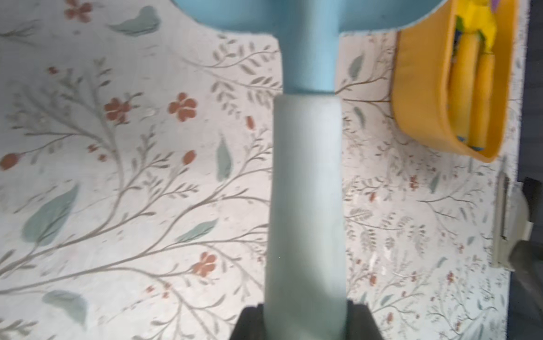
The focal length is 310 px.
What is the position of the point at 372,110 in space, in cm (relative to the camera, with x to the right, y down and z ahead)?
(10.1, -5.5, 29.7)

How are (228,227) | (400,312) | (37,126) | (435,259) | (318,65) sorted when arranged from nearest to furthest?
(318,65) → (37,126) → (228,227) → (400,312) → (435,259)

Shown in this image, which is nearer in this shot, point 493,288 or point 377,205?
point 377,205

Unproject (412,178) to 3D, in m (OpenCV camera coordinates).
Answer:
(0.162, 0.009, 0.346)

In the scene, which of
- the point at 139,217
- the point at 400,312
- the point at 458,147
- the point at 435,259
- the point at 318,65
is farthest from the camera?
the point at 435,259

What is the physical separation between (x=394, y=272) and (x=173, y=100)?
278mm

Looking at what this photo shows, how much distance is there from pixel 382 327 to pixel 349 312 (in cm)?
29.5

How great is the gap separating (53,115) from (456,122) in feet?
1.006

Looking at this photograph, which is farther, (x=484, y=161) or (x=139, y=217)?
(x=484, y=161)

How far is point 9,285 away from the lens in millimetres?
157

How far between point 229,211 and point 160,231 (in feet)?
0.146

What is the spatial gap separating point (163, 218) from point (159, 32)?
0.331 ft

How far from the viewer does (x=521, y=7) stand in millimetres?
527

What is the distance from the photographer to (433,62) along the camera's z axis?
10.39 inches

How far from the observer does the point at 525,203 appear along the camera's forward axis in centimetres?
46.4

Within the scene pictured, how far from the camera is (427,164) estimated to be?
1.190ft

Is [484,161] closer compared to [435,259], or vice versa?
[484,161]

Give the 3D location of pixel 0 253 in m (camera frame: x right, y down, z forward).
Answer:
(-0.119, 0.034, 0.154)

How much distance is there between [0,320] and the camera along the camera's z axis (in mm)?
156

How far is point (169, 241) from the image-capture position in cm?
19.6

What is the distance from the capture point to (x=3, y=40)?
14.6 cm

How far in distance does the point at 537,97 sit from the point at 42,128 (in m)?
0.795

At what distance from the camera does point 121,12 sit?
6.69 inches
